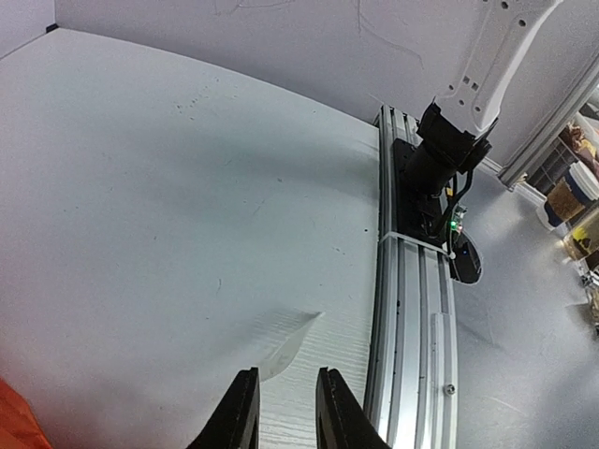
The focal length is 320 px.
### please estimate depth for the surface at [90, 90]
378 millimetres

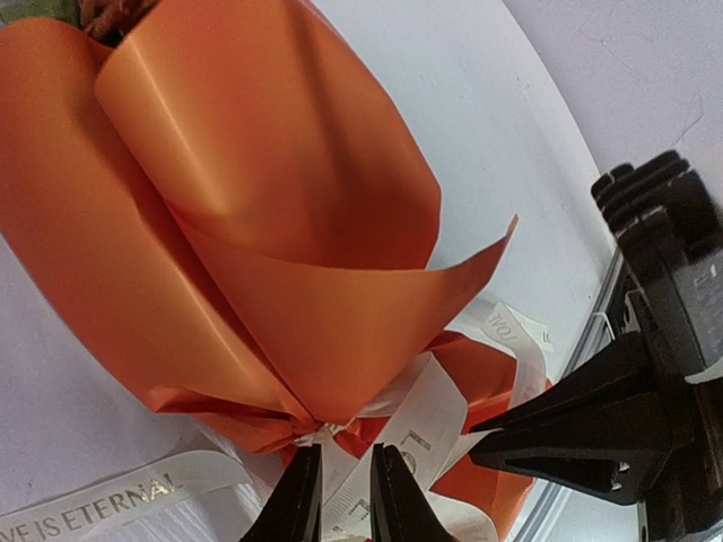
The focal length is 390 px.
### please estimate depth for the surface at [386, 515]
64 millimetres

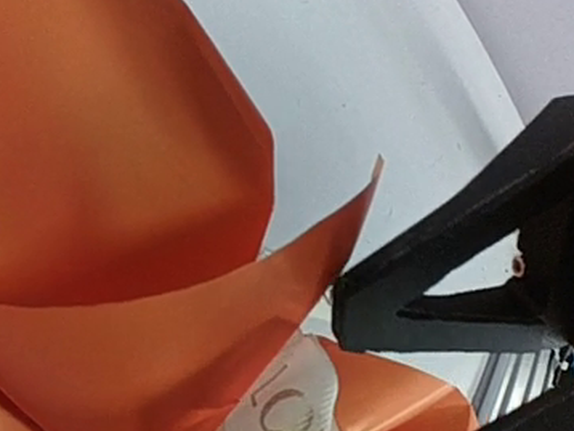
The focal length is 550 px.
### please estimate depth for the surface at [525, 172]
105 millimetres

